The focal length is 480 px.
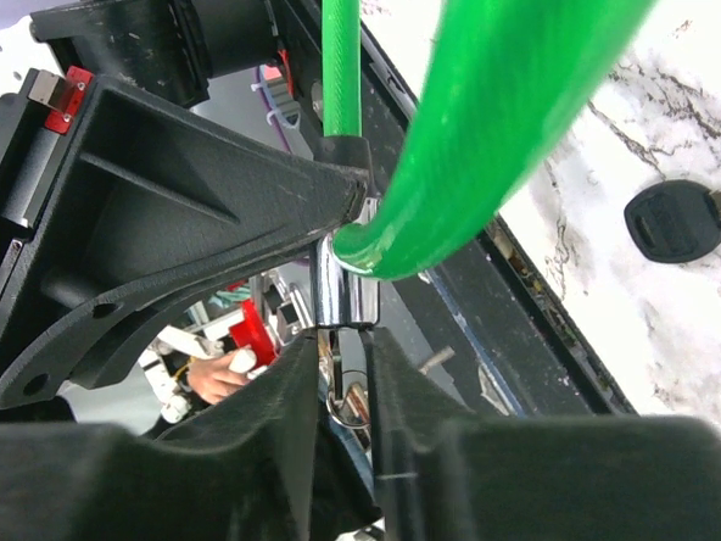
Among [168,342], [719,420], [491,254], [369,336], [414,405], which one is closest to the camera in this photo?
[414,405]

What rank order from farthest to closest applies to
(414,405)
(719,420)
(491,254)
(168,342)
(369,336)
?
(168,342), (491,254), (719,420), (369,336), (414,405)

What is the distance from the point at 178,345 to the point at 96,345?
92.0 cm

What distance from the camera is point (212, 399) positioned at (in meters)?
0.980

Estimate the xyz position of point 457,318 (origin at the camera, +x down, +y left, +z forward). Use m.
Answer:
(0.031, -0.063, 0.310)

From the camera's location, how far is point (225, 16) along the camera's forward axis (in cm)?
32.4

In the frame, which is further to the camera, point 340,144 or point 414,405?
point 340,144

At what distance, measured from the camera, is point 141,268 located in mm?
146

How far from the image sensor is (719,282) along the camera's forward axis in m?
0.149

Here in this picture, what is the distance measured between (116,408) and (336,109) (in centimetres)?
259.7

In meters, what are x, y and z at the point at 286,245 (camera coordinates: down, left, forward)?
(-0.007, 0.021, 0.140)

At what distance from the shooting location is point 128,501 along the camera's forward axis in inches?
1.37

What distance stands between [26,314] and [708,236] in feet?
0.665

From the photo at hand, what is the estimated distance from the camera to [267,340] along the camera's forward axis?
3.261ft

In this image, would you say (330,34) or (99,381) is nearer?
(330,34)

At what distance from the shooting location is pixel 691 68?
0.431 feet

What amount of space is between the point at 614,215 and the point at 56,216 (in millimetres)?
184

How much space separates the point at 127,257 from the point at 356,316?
73 mm

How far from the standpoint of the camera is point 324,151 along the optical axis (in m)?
0.142

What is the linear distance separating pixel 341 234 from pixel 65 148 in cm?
8.4

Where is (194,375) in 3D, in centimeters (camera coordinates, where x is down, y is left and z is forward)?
(21.7, 34.3, 98.6)

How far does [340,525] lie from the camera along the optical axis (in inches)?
43.32
